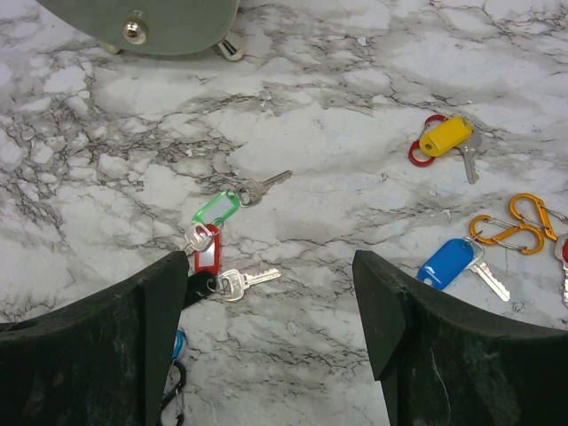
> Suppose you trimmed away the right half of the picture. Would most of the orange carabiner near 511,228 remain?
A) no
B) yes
A) no
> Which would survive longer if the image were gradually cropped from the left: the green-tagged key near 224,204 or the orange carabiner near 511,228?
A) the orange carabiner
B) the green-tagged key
A) the orange carabiner
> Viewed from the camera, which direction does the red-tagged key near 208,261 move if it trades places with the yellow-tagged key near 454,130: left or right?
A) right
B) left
A) right
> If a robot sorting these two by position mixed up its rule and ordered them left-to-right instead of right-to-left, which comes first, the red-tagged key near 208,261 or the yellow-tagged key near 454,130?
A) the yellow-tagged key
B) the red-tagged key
B) the red-tagged key
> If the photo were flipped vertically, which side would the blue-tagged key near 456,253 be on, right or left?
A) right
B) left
A) right
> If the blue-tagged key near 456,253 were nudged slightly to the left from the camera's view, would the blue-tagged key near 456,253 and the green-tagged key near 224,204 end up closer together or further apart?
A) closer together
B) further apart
A) closer together
